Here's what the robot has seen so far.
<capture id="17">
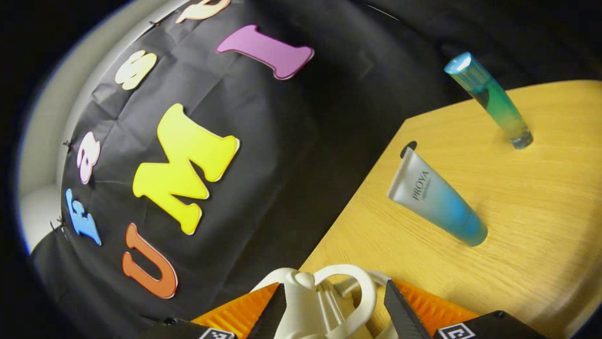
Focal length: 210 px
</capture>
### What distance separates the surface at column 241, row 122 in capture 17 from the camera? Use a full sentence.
From the lens, the surface at column 241, row 122 in capture 17 is about 20.1 inches away.

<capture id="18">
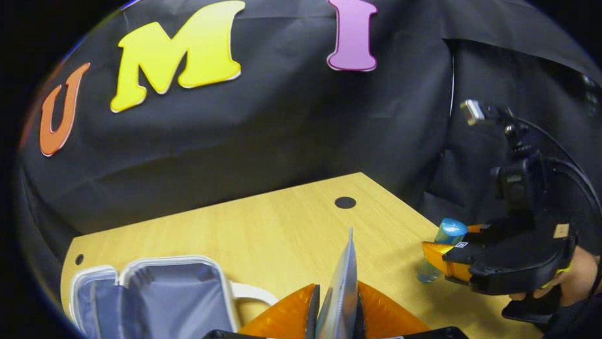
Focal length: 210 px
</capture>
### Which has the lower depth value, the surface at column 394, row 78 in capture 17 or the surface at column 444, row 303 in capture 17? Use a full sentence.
Between the surface at column 394, row 78 in capture 17 and the surface at column 444, row 303 in capture 17, the one more in the foreground is the surface at column 444, row 303 in capture 17.

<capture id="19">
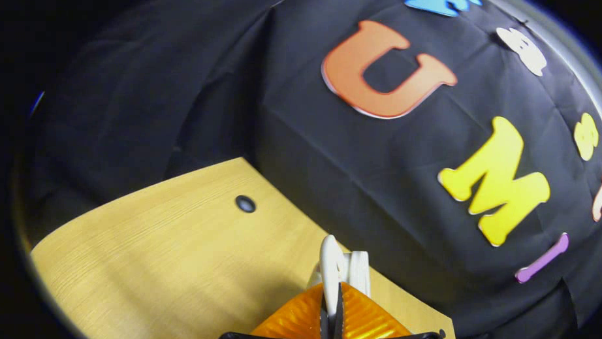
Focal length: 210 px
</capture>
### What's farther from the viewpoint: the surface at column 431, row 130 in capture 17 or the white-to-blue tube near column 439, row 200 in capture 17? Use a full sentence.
Of the surface at column 431, row 130 in capture 17 and the white-to-blue tube near column 439, row 200 in capture 17, the one farther from the camera is the surface at column 431, row 130 in capture 17.

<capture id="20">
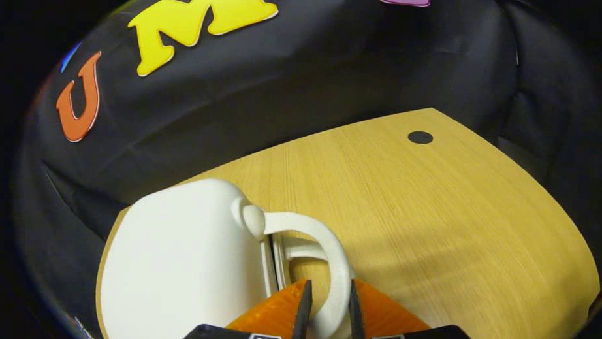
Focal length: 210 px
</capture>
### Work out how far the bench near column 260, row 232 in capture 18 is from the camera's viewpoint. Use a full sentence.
Seen from the camera, the bench near column 260, row 232 in capture 18 lies at a depth of 16.3 inches.

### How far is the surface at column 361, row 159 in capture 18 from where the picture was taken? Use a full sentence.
The distance between the lens and the surface at column 361, row 159 in capture 18 is 23.9 inches.

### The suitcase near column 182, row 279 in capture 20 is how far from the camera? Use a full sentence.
In camera coordinates, the suitcase near column 182, row 279 in capture 20 has a depth of 4.9 inches.

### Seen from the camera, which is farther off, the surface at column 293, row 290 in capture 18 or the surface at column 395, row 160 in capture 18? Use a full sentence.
Between the surface at column 293, row 290 in capture 18 and the surface at column 395, row 160 in capture 18, the more distant from the lens is the surface at column 395, row 160 in capture 18.

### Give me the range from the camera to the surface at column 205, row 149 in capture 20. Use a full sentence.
Along the camera's viewing axis, the surface at column 205, row 149 in capture 20 is 18.5 inches out.

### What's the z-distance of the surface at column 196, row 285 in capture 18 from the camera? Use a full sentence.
The z-distance from the camera to the surface at column 196, row 285 in capture 18 is 10.4 inches.

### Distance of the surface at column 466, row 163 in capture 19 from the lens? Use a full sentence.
The camera is separated from the surface at column 466, row 163 in capture 19 by 14.9 inches.

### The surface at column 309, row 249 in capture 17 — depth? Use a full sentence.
Measured from the camera, the surface at column 309, row 249 in capture 17 is 20.2 inches away.

